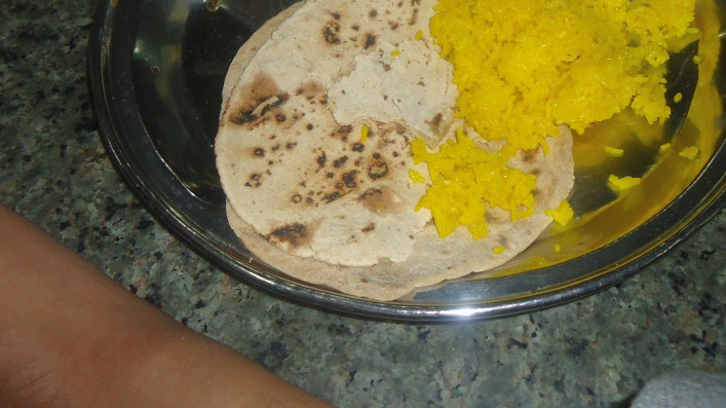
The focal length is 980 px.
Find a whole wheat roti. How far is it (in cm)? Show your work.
Pixel: (355, 117)
Edges: (285, 10), (430, 282)
Span in the image = √((430 - 285)² + (282 - 10)²) = 308 px
Real span ≈ 12.7 cm
Distance from the camera = focal length × real span / span in the image = 980 × 12.7 / 308 = 40.4 cm
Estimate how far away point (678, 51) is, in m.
0.423
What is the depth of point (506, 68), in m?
0.401
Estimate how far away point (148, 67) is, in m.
0.411
